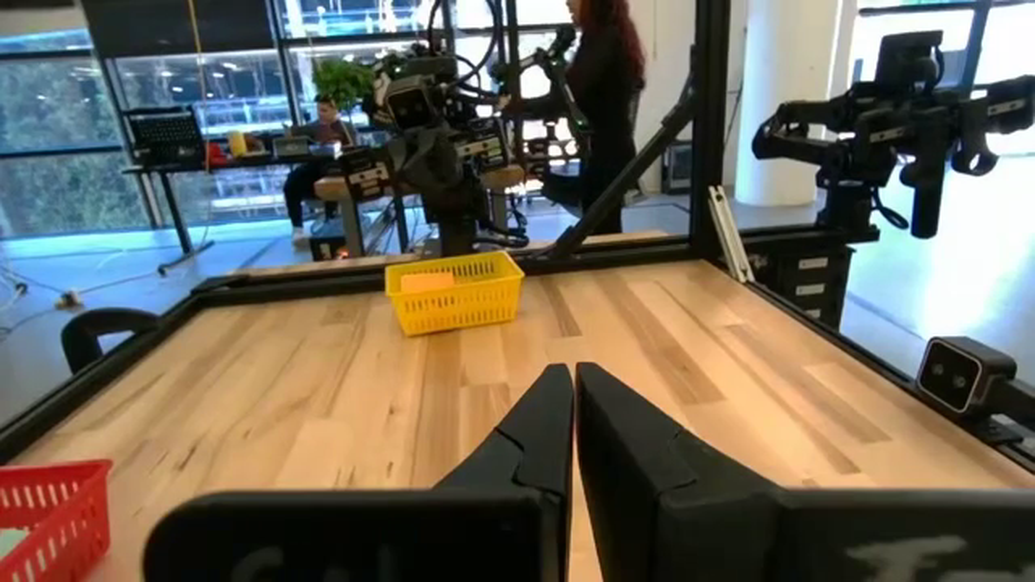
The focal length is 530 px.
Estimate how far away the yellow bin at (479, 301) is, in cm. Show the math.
True size ≈ 14.1 cm
Edges: (393, 302), (521, 283)
Size in pixels = sqrt((521 - 393)^2 + (302 - 283)^2) = 129 px
Distance from the camera = focal length * true size / size in pixels = 530 * 14.1 / 129 = 57.9 cm
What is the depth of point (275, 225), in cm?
425.4
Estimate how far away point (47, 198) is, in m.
3.963
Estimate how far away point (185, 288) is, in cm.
330.9
